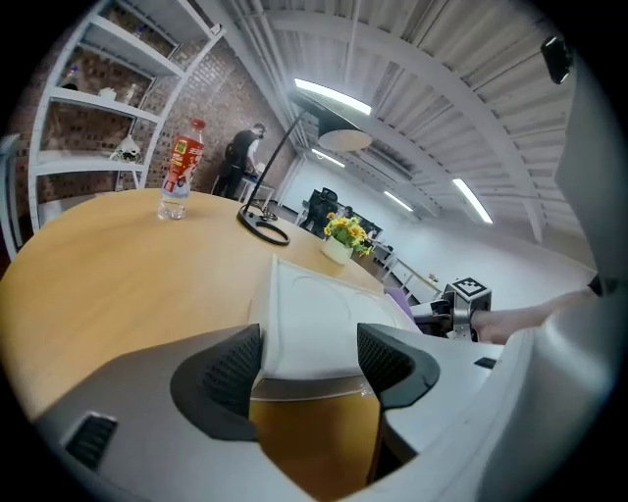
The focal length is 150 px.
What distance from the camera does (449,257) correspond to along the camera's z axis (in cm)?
313.8

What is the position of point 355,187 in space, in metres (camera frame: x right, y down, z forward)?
(1.454, -2.159, 4.902)

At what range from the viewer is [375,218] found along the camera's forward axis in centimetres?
502.2

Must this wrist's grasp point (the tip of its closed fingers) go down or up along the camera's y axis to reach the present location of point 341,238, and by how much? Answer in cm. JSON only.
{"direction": "up", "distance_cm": 9.2}

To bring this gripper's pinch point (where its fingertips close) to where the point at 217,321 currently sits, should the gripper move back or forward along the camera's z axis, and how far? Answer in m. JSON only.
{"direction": "forward", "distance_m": 0.042}

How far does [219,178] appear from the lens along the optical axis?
2.138 meters

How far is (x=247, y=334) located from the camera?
7.3 centimetres

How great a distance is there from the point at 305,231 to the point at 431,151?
325.6 cm

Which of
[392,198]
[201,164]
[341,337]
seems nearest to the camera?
[341,337]

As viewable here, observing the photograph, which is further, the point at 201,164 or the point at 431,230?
the point at 431,230

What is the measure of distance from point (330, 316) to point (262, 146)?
4288mm

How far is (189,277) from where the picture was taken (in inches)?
7.00

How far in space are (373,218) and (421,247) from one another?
191.8 cm

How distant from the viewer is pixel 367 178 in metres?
4.659

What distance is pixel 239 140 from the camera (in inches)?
73.13

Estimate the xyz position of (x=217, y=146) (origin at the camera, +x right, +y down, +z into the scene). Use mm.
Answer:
(-1687, -1788, 2005)

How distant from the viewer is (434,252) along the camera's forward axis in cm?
369.4

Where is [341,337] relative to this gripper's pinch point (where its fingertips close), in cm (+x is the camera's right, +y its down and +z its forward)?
(1.4, 1.9, -0.1)

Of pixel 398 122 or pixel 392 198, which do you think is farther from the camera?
pixel 392 198

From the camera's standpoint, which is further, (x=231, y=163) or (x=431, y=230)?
(x=431, y=230)

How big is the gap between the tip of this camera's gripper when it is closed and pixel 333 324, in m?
0.014

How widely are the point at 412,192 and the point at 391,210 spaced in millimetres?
1102

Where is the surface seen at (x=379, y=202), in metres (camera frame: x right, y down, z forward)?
(2.307, -1.658, 4.905)

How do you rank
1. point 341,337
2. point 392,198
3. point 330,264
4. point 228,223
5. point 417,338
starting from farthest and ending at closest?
point 392,198
point 330,264
point 228,223
point 341,337
point 417,338

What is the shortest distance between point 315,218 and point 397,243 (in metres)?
4.248

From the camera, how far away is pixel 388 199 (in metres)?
4.856

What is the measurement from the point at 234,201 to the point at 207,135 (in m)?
2.301
